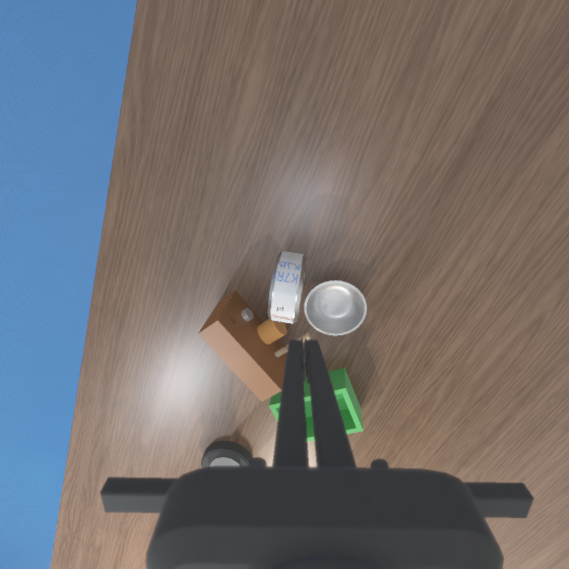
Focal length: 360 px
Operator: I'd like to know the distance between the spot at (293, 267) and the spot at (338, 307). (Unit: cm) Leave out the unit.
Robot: 11
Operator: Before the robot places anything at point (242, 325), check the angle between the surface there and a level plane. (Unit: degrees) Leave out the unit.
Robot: 89
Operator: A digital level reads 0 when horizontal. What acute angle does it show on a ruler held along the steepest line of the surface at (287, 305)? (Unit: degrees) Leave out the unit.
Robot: 4
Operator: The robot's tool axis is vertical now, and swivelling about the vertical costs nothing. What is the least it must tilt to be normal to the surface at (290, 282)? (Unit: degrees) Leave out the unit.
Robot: 32
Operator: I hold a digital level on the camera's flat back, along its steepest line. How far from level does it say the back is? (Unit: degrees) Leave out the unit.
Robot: 25
